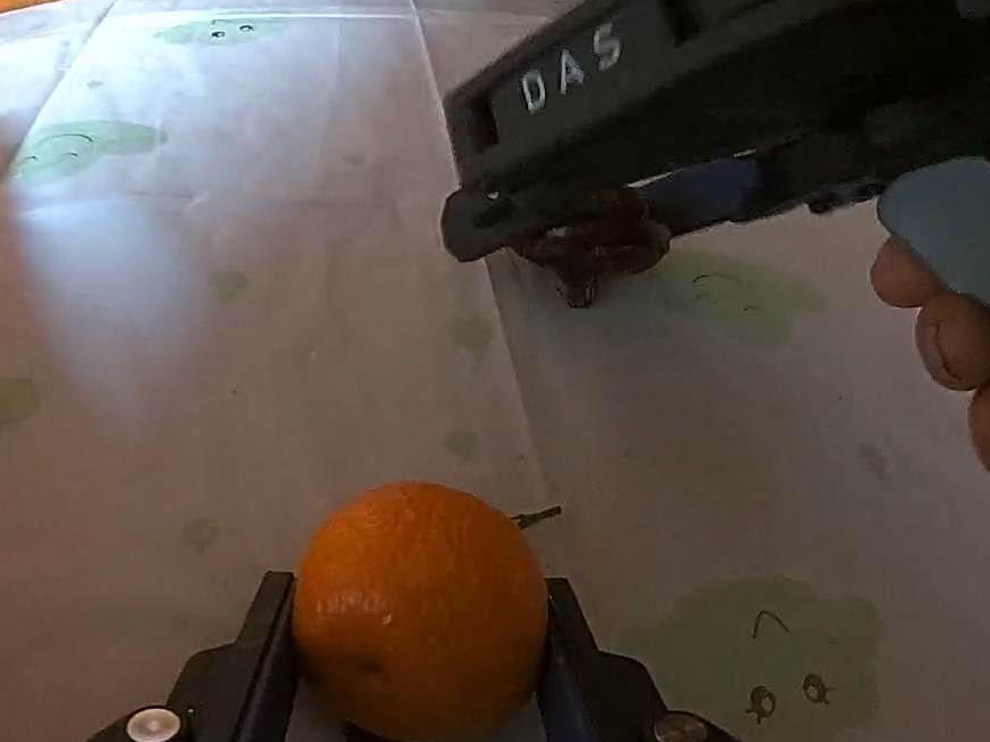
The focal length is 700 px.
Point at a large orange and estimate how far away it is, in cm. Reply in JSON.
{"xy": [421, 590], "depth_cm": 9.6}
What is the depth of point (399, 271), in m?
0.189
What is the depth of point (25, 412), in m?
0.147
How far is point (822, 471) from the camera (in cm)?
16.0
